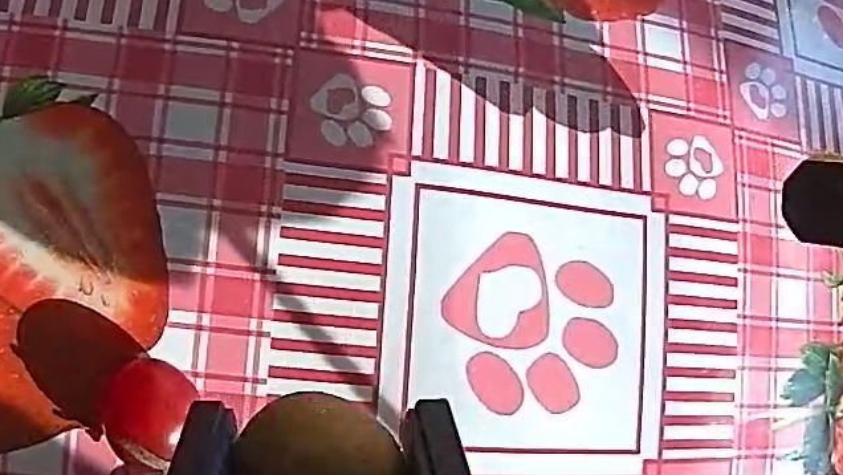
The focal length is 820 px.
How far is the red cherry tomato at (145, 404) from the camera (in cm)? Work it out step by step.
Real size ≈ 2.2 cm
Edge pixels: (123, 460), (163, 360)
Size in the image = √((163 - 123)² + (460 - 360)²) = 108 px
Depth = focal length · real size / size in the image = 820 · 2.2 / 108 = 16.7 cm
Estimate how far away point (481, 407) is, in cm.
19.0
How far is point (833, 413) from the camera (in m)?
0.210
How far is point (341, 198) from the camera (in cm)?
19.5
